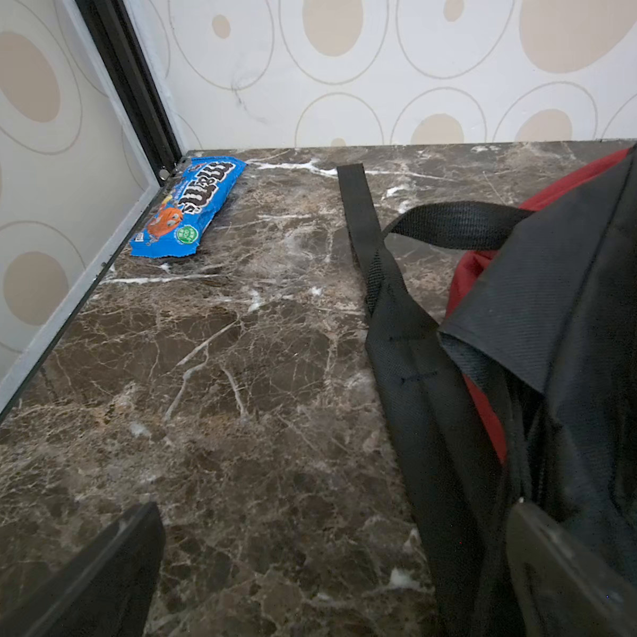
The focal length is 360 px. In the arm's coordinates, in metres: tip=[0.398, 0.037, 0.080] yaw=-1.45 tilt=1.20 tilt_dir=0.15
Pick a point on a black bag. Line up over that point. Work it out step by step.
Black bag: pixel (581, 333)
Going straight down, the gripper lands at: (346, 569)
Gap right in the picture ≈ 0.097 m
Gap up in the picture ≈ 0.063 m
Picture right, in the arm's axes = (cos(yaw), sin(yaw)) = (cos(-1.45), sin(-1.45)) = (0.121, -0.993)
Picture up, in the arm's axes = (-sin(yaw), cos(yaw)) = (0.993, 0.121)
Move = gap right × picture right + gap up × picture up = 0.097 × (0.121, -0.993) + 0.063 × (0.993, 0.121) = (0.074, -0.089) m
Target = tip + move = (0.398, 0.037) + (0.074, -0.089) = (0.472, -0.052) m
Length of the move = √(0.074² + (-0.089)²) = 0.116 m
Lined up already (within 0.02 m)? 0.116 ≥ 0.02, so no
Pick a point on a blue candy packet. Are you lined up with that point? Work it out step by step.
Blue candy packet: pixel (171, 235)
Going straight down, the gripper lands at: (346, 569)
Gap right in the picture ≈ -0.132 m
Gap up in the picture ≈ 0.206 m
Picture right, in the arm's axes = (cos(yaw), sin(yaw)) = (cos(-1.45), sin(-1.45)) = (0.121, -0.993)
Picture up, in the arm's axes = (-sin(yaw), cos(yaw)) = (0.993, 0.121)
Move = gap right × picture right + gap up × picture up = -0.132 × (0.121, -0.993) + 0.206 × (0.993, 0.121) = (0.189, 0.156) m
Target = tip + move = (0.398, 0.037) + (0.189, 0.156) = (0.587, 0.193) m
Length of the move = √(0.189² + 0.156²) = 0.245 m
Lined up (within 0.02 m)? 0.245 ≥ 0.02, so no
